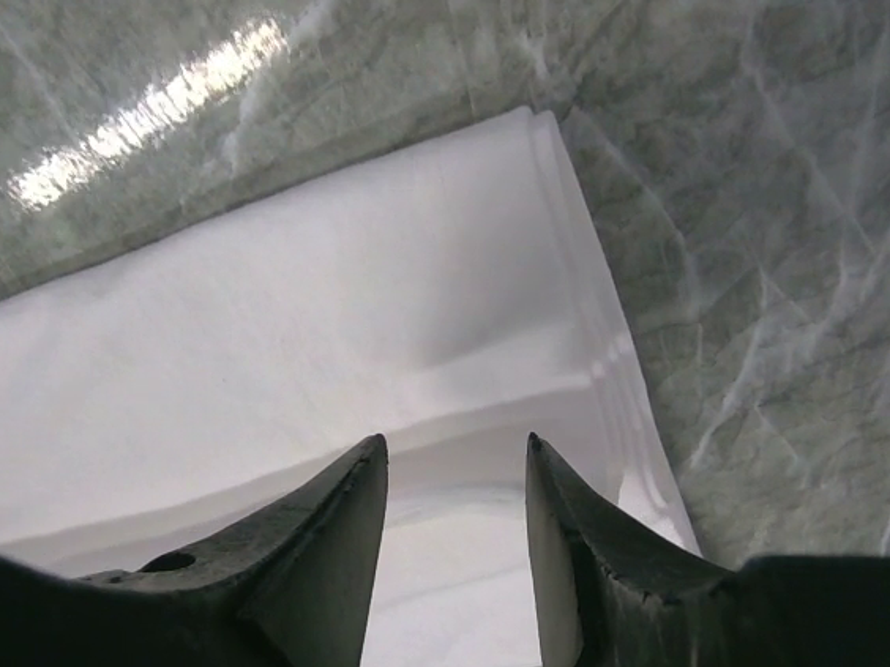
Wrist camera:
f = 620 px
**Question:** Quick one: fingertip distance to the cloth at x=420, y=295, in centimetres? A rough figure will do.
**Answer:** That's about 4 centimetres.

